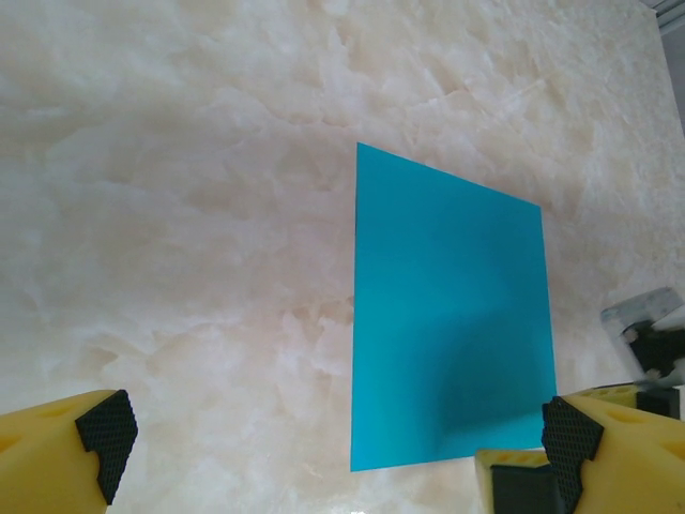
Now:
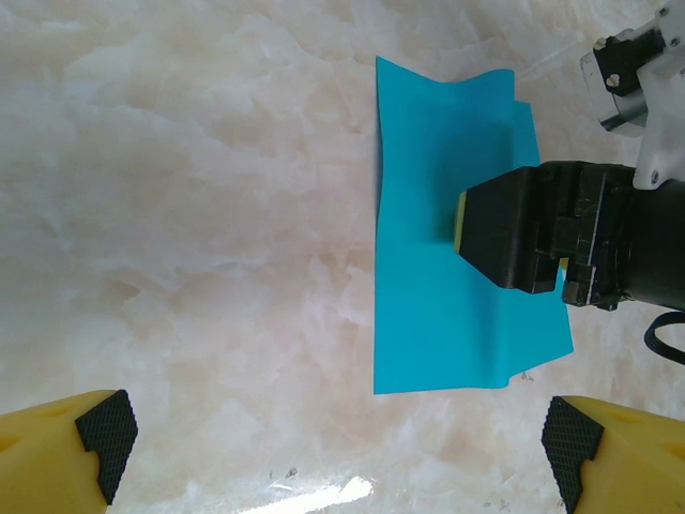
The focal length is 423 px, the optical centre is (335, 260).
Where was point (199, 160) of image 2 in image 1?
[175, 227]
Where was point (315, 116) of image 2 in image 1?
[285, 177]
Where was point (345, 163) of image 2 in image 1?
[315, 220]
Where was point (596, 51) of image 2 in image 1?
moved
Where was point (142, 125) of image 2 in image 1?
[120, 199]
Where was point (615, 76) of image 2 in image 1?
moved
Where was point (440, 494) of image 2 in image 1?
out of view
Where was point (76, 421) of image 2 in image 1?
on the gripper
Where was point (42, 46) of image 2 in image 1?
[26, 133]
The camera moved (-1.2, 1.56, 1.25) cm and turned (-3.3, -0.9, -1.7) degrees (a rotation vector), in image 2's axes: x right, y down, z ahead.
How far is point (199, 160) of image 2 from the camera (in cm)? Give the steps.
In image 1: (175, 227)
Lens distortion: small
Without the rotation = (175, 227) rotated by (3.3, 0.9, 1.7) degrees = (183, 198)
Parallax in y = 198 − 160 = 38 px
Pixels from centre = 198 − 260 = -62 px
Depth = (focal length × move down − pixels from centre × move ahead) ÷ parallax = (423 × 1.56 − (-62) × 1.25) ÷ 38 = (659.88 − (-77.5)) ÷ 38 = 737.38 ÷ 38 = 19.4 cm
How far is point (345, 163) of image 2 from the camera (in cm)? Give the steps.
In image 1: (315, 220)
Lens distortion: small
Without the rotation = (315, 220) rotated by (3.3, 0.9, 1.7) degrees = (323, 195)
Parallax in y = 195 − 163 = 32 px
Pixels from centre = 195 − 260 = -65 px
Depth = (focal length × move down − pixels from centre × move ahead) ÷ parallax = (423 × 1.56 − (-65) × 1.25) ÷ 32 = (659.88 − (-81.25)) ÷ 32 = 741.13 ÷ 32 = 23.2 cm
